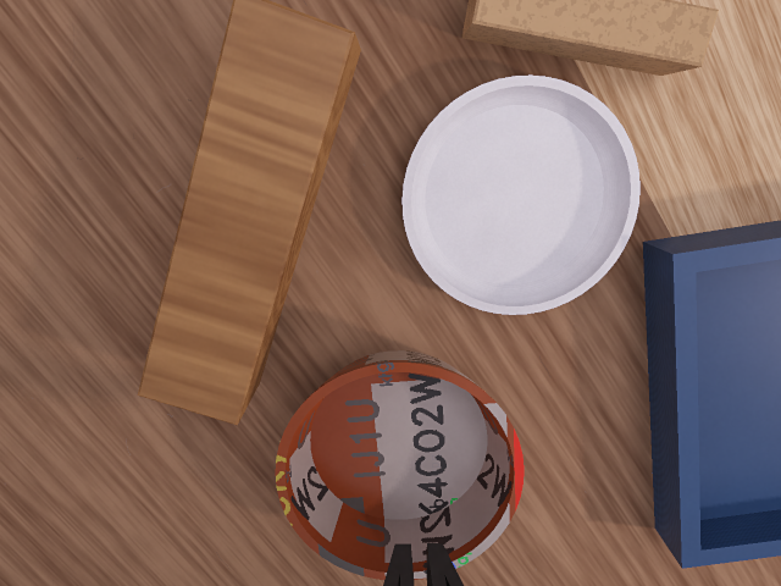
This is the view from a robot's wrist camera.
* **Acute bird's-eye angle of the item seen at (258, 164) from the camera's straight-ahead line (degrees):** 19
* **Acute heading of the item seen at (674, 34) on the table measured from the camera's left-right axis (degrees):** 10
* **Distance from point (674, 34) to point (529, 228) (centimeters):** 7.1
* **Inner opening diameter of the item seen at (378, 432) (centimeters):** 7.9
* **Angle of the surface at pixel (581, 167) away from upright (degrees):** 90
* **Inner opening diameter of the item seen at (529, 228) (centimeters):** 7.2
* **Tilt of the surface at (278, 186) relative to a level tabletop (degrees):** 0
